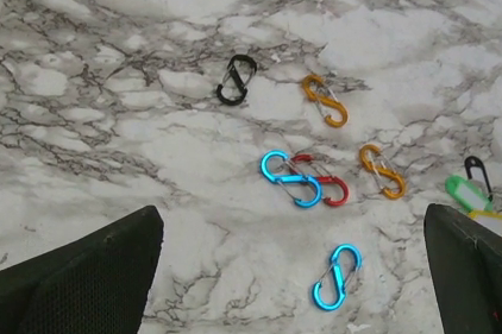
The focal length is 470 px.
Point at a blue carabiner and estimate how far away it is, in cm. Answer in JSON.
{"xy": [339, 281], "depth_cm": 32.6}
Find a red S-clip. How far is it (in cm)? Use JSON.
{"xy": [324, 175], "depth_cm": 36.4}
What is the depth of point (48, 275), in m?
0.088
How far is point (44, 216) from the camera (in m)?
0.270
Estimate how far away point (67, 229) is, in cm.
27.3
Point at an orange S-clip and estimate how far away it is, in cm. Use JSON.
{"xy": [324, 96], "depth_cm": 39.4}
